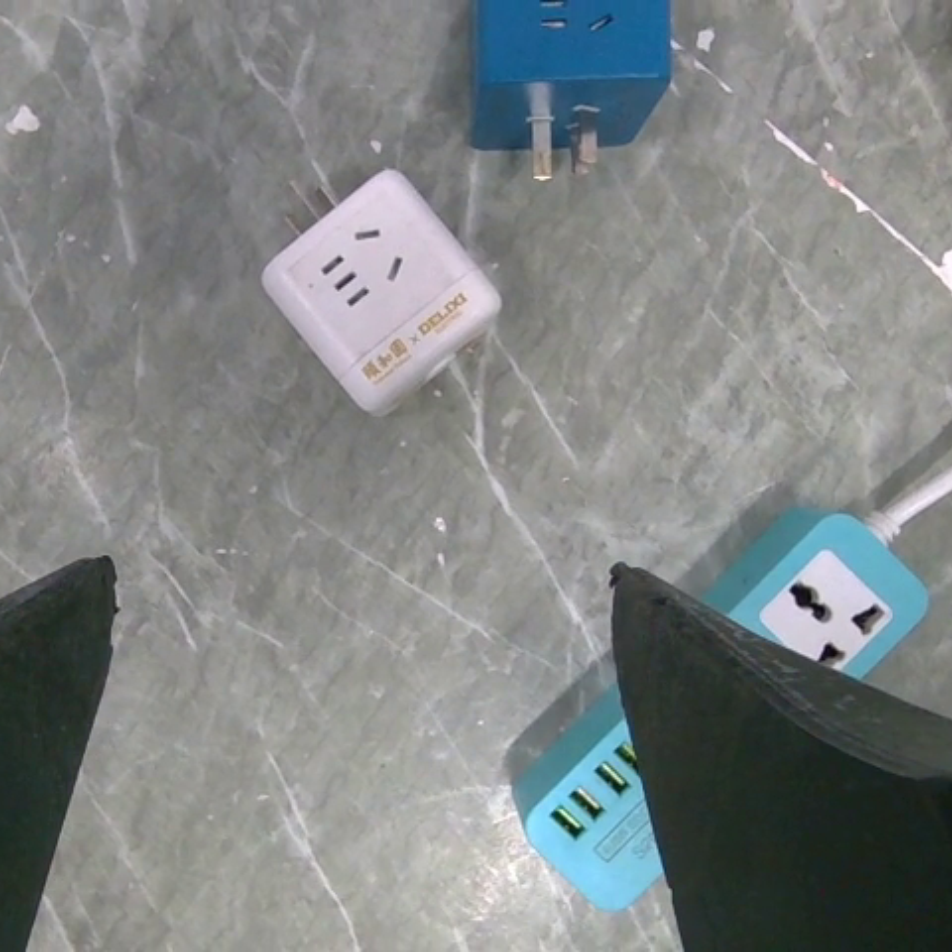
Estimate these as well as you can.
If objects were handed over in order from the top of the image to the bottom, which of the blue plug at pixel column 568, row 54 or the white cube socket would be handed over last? The white cube socket.
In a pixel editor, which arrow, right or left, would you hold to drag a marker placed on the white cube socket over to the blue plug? Right.
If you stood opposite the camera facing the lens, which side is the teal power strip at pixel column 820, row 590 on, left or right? Left.
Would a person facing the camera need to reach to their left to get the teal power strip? Yes.
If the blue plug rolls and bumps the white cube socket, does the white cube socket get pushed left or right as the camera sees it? Left.
